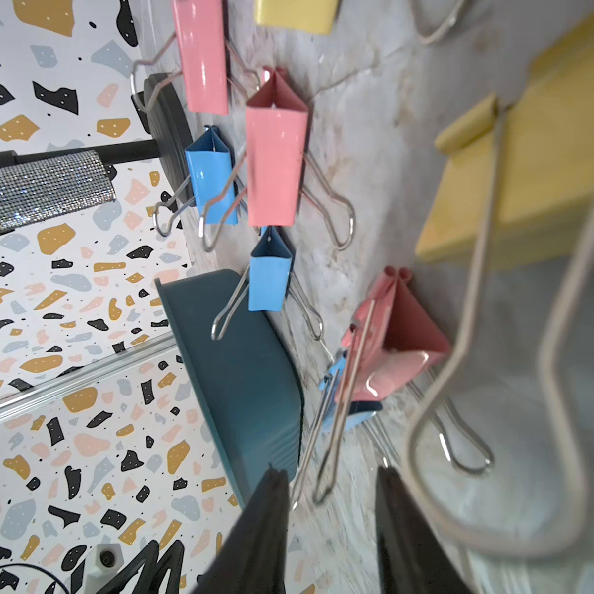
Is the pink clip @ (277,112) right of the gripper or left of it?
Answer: left
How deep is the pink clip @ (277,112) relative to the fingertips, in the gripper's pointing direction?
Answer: 0.058 m
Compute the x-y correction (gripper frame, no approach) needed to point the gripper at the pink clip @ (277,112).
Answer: 0.019 m left, 0.089 m up
